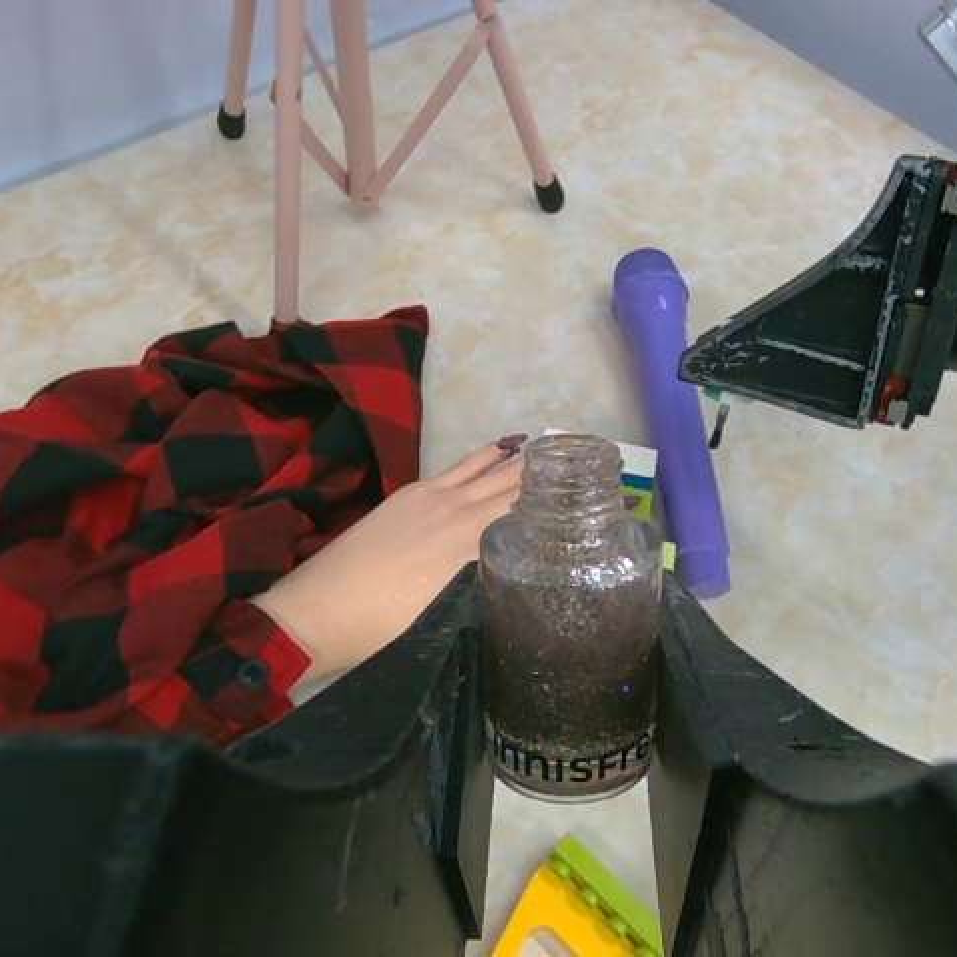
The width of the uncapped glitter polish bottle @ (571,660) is 2 centimetres.
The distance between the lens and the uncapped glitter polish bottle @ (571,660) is 10 centimetres.
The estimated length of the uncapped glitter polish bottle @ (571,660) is 5 centimetres.
